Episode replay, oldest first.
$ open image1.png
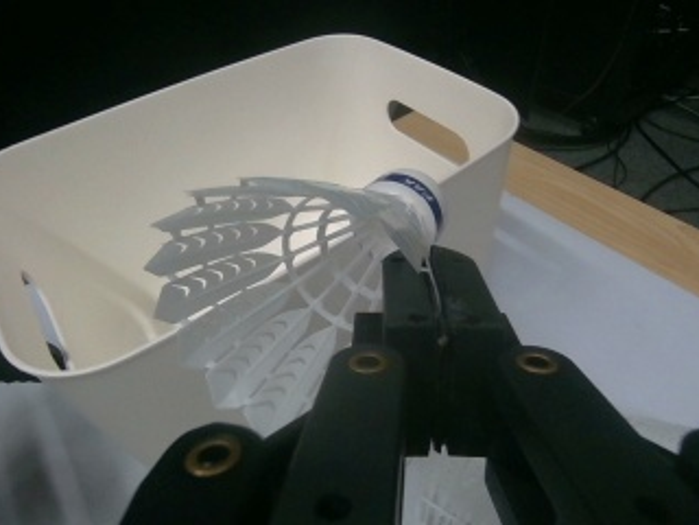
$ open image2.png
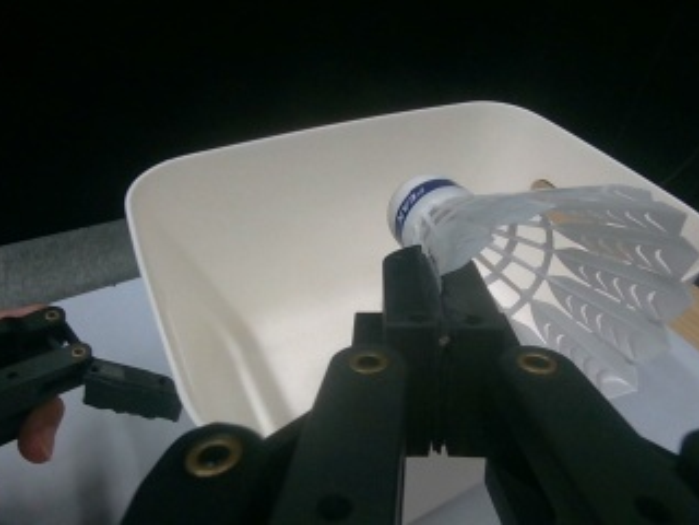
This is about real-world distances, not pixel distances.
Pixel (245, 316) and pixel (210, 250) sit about 7 cm from each other.
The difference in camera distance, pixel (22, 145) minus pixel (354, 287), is 67 cm.
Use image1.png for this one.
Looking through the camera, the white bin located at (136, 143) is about 31 cm away.
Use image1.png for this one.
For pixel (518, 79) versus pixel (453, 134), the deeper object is pixel (518, 79).
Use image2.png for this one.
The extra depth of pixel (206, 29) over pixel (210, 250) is 74 cm.
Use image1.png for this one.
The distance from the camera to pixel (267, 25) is 120 cm.
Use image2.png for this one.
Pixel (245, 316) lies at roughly 34 cm from the camera.
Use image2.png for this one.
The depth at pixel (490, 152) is 34 cm.
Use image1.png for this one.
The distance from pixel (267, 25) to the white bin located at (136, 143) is 104 cm.
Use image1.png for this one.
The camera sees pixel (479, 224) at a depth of 27 cm.
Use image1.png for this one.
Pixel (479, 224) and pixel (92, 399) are 20 cm apart.
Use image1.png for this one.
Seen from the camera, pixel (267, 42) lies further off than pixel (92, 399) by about 106 cm.
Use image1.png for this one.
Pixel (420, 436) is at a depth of 8 cm.
